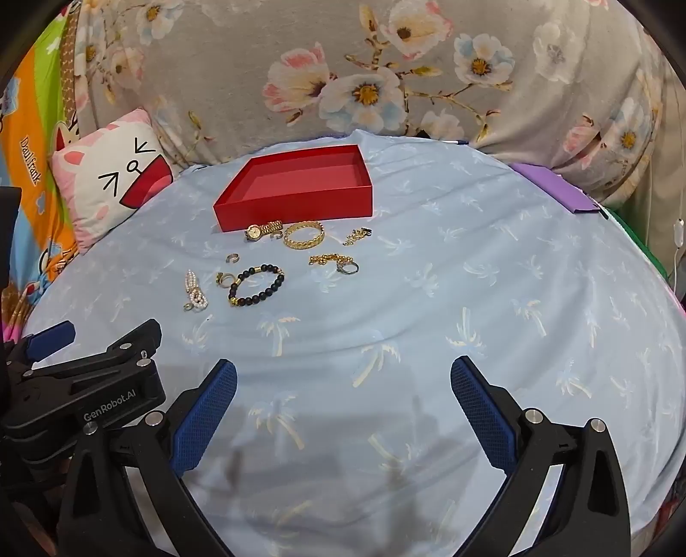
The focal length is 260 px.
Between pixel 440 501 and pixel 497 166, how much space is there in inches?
27.57

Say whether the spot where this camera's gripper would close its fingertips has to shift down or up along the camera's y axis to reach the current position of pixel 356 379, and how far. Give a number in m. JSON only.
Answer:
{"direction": "down", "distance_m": 0.036}

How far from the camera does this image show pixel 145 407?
0.259 feet

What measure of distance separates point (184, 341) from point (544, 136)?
90.2 centimetres

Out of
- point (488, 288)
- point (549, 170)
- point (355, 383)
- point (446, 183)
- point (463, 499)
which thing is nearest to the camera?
point (463, 499)

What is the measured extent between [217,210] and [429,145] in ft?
1.63

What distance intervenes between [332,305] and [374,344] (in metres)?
0.06

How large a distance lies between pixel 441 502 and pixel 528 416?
0.12 meters

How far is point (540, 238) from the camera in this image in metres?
0.33

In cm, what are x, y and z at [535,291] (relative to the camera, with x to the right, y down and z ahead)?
(22.4, 0.4, 25.4)

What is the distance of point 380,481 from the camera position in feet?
0.47

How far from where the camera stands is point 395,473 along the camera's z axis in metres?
0.15

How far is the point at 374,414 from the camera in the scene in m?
0.18

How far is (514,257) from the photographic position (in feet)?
0.99

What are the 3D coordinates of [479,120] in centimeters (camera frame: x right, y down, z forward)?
(36.7, -45.6, 54.6)

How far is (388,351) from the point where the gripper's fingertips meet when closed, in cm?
9.9

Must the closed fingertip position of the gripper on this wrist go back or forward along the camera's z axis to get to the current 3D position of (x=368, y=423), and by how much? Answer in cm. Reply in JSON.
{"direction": "forward", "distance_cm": 4.8}

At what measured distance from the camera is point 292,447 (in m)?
0.16

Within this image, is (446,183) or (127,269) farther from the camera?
(446,183)

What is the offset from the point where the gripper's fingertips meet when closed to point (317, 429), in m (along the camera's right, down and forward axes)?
(-0.021, 0.067, 0.046)

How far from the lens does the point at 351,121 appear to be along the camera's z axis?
0.61 metres

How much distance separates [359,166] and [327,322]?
14.78 inches

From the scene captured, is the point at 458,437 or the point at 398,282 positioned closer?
the point at 458,437

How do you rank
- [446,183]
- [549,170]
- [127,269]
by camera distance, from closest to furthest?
1. [127,269]
2. [446,183]
3. [549,170]

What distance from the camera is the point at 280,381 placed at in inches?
8.04

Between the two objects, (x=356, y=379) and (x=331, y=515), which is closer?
(x=331, y=515)

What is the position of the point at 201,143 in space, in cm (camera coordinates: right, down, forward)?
(-42.6, -43.0, 62.0)
